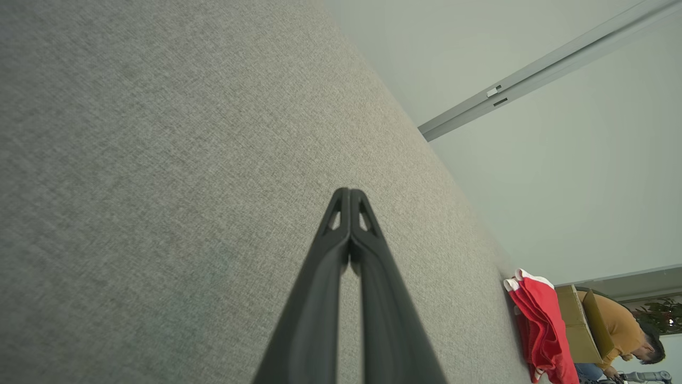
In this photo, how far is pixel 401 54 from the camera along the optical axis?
0.615 m

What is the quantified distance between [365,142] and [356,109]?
0.040 m

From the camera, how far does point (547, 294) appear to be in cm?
41.1

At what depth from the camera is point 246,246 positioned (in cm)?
13.9

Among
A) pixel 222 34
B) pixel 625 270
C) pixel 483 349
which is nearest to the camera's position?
pixel 222 34

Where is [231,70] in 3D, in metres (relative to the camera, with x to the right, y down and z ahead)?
(-0.071, -0.076, 0.169)

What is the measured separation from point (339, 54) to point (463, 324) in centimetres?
32.6

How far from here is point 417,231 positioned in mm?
271

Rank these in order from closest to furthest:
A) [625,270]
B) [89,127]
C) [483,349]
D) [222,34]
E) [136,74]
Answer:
1. [89,127]
2. [136,74]
3. [222,34]
4. [483,349]
5. [625,270]

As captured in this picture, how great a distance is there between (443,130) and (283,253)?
0.706 m

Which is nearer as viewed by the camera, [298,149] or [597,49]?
[298,149]

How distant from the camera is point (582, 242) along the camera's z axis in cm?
83.4

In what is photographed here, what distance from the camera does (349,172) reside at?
22.1cm

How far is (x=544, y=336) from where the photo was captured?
35.8cm

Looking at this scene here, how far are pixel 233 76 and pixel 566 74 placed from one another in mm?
743

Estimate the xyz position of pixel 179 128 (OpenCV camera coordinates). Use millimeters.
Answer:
(-82, -30, 133)

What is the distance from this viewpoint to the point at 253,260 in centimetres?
14.0

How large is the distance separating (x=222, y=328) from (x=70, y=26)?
15.7cm

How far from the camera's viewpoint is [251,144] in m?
0.161

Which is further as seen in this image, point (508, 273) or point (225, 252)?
point (508, 273)

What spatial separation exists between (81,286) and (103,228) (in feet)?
0.073

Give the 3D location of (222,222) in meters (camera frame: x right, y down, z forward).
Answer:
(-0.060, 0.018, 0.134)

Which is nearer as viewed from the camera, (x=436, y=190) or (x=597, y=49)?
(x=436, y=190)
